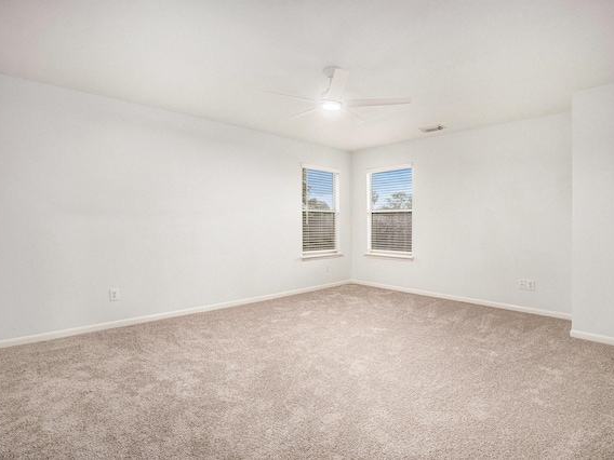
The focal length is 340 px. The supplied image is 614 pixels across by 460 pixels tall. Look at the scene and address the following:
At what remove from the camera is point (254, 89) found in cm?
347

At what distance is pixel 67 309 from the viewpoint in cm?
358

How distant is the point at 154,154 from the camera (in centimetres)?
419

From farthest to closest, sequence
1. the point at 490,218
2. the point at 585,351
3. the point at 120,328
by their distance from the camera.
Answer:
1. the point at 490,218
2. the point at 120,328
3. the point at 585,351

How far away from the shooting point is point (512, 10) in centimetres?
215

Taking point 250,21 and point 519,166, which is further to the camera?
point 519,166

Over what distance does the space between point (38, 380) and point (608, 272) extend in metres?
5.10

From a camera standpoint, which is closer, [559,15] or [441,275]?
[559,15]

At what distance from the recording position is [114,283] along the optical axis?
3881 mm

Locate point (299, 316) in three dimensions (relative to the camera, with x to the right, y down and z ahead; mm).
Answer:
(-86, 1116, 4300)

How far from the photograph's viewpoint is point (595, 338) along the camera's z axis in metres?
3.31

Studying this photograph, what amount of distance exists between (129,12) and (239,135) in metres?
2.73

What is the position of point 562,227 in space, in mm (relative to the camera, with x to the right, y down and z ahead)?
(3222, -34, 4144)

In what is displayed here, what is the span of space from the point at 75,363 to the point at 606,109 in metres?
5.51

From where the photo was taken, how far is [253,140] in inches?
202

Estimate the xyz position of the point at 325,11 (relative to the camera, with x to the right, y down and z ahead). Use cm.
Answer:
(13, -142, 218)

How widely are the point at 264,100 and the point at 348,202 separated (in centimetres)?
318

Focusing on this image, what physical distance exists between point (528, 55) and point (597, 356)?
2.68 metres

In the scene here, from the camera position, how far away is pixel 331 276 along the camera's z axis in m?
6.25

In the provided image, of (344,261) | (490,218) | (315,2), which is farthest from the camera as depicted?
(344,261)

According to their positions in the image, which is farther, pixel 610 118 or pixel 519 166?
pixel 519 166

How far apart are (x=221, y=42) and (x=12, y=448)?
2.85 m

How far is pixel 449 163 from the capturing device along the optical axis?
521 cm
